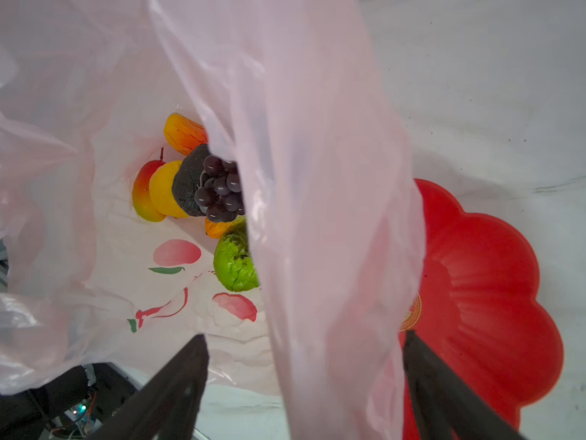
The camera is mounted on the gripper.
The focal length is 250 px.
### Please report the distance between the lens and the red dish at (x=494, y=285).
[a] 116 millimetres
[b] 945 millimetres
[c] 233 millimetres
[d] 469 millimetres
c

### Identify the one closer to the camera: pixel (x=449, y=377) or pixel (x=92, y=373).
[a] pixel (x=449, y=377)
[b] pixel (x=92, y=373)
a

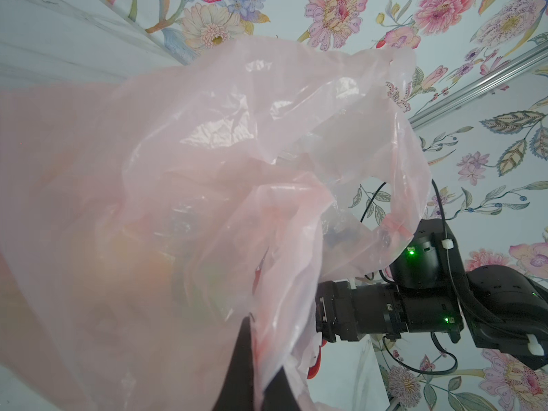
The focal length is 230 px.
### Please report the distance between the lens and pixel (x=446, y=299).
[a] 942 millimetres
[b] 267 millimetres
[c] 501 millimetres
b

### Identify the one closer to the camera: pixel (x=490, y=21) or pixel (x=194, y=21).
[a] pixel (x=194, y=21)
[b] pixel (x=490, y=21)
a

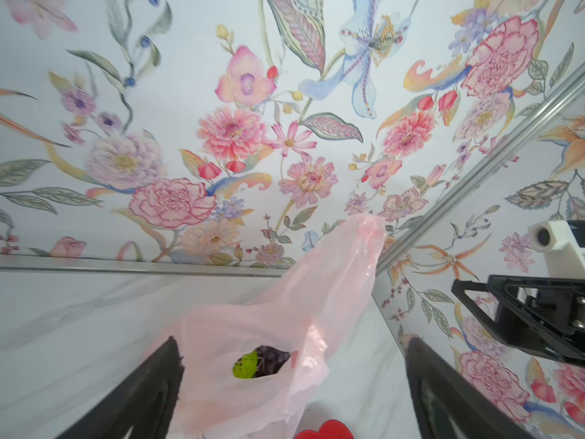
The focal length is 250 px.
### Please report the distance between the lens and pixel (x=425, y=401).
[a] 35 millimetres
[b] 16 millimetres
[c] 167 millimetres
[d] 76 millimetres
d

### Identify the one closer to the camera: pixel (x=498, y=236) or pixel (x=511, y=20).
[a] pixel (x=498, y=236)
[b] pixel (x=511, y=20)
b

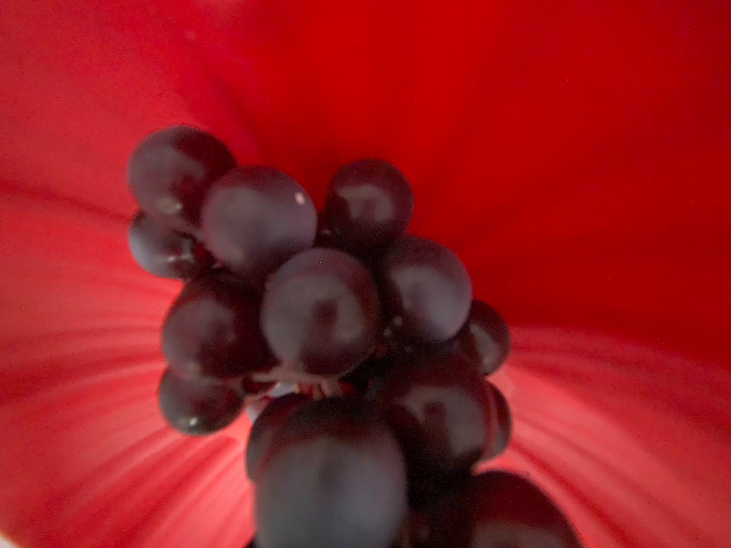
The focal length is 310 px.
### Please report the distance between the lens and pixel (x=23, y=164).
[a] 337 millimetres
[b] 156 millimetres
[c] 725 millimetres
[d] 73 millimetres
d

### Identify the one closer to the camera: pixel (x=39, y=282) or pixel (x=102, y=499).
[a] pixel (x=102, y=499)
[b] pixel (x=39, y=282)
b

